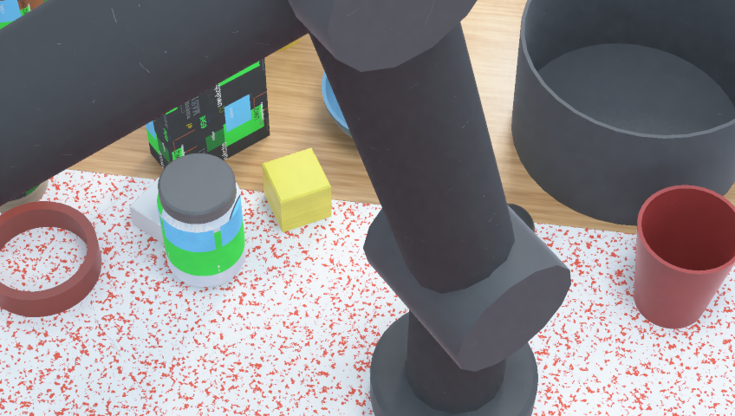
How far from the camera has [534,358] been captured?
42.17 inches

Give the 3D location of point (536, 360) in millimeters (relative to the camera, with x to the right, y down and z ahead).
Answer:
(126, 113, 1107)

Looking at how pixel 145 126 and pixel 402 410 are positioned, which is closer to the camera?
pixel 402 410

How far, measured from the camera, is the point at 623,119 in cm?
123.8

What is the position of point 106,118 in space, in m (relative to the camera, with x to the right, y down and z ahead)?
(-0.116, -0.040, 0.658)

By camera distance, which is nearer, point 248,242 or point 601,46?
point 248,242

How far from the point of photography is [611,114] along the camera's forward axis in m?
1.24

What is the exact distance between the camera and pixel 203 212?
1064mm

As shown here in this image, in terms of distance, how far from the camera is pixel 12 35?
0.66 m

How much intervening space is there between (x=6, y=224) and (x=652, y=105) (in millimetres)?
536

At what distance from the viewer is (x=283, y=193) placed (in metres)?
1.14

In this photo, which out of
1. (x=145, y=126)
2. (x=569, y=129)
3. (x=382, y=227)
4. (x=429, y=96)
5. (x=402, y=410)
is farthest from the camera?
(x=145, y=126)

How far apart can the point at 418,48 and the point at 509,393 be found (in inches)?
18.00

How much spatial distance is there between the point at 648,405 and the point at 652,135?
19.7 cm

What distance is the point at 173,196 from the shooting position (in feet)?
3.51

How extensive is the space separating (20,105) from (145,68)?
6.1 cm

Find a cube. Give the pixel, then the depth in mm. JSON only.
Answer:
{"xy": [296, 190], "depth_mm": 1145}

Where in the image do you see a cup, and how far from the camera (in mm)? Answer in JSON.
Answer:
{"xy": [684, 243], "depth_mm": 1127}

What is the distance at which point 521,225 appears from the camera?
93.2 cm
